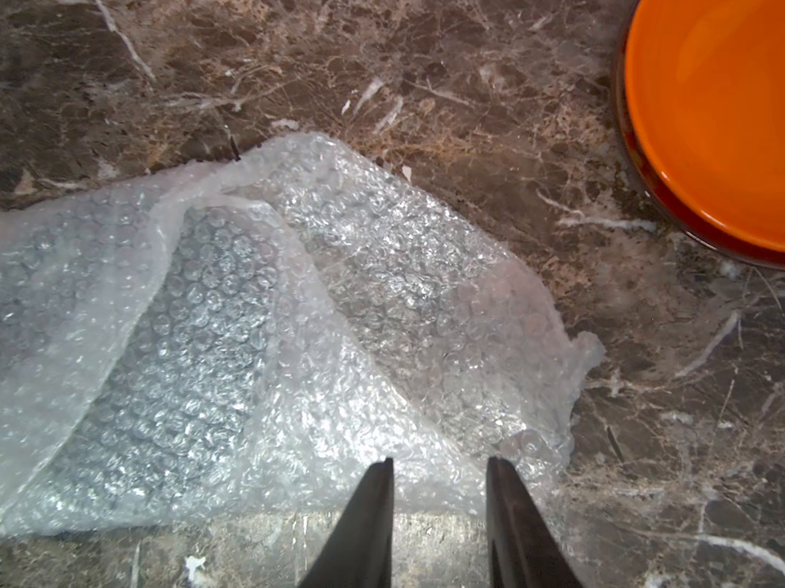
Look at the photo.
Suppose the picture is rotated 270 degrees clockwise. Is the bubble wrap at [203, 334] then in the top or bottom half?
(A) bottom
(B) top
(A) bottom
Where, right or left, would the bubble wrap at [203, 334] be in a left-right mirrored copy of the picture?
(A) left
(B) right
(B) right
